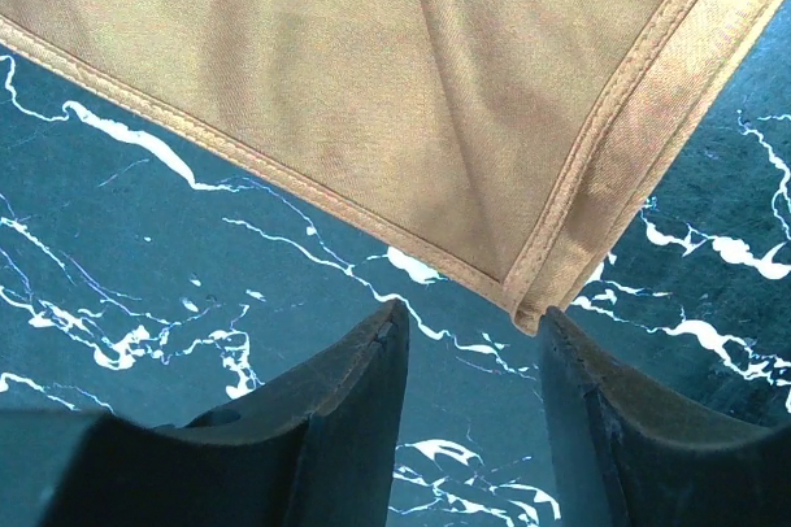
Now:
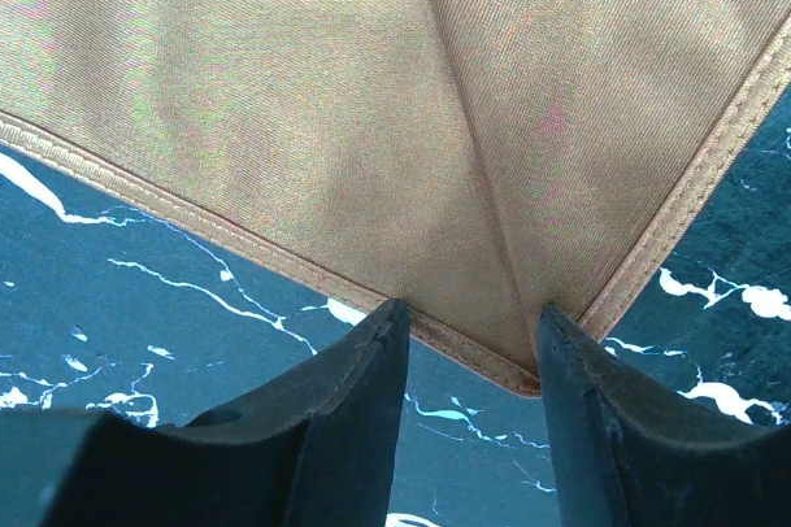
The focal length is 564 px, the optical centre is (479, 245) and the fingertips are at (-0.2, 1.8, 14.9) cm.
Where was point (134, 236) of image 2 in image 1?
[244, 200]
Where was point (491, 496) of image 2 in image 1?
[516, 424]
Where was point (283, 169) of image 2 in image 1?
[360, 142]
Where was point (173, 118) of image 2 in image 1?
[282, 105]
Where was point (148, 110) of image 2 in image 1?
[265, 99]
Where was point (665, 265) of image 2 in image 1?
[649, 220]
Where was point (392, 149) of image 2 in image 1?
[440, 128]
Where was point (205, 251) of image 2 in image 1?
[297, 211]
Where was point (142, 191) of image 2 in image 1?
[255, 159]
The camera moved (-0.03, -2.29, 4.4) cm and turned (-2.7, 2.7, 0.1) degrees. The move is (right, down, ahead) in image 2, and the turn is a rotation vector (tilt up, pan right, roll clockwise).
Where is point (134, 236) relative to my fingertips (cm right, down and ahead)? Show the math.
Same point in image 1: (244, 200)
Lens distortion: small
Corrected for the turn = (244, 200) rotated by (2.7, -2.7, -0.1) degrees = (211, 172)
Disparity in x = 211 - 134 = 77 px
Pixels from centre = 211 - 479 = -268 px
Depth = (focal length * move right - pixels from centre * move ahead) / disparity = (564 * (-0.03) - (-268) * 4.4) / 77 = (-16.92 - (-1179.2)) / 77 = 1162.28 / 77 = 15.1 cm
Right of the camera ≈ -9.4 cm
Down from the camera ≈ -0.2 cm
Offset = (right, down, depth) - fingertips = (-9.4, -0.2, 15.1) - (-0.2, 1.8, 14.9) = (-9.2, -2.0, 0.2) cm
Is that point where the fingertips would close? no
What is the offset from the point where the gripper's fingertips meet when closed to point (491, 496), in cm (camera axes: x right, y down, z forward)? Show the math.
Same point in image 1: (516, 424)
Lens distortion: small
Corrected for the turn = (516, 424) rotated by (2.7, -2.7, -0.1) degrees = (489, 395)
Disparity in y = 395 - 496 = -101 px
Pixels from centre = 395 - 245 = 150 px
Depth = (focal length * move down - pixels from centre * move ahead) / disparity = (564 * (-2.29) - 150 * 4.4) / (-101) = (-1291.56 - 660) / (-101) = -1951.56 / (-101) = 19.3 cm
Right of the camera = (x - centre x) * depth / focal length = (491 - 479) * 19.3 / 564 = 0.4 cm
Down from the camera = (y - centre y) * depth / focal length = (496 - 245) * 19.3 / 564 = 8.6 cm
Offset = (right, down, depth) - fingertips = (0.4, 8.6, 19.3) - (-0.2, 1.8, 14.9) = (0.6, 6.8, 4.4) cm
Is that point where the fingertips would close? no
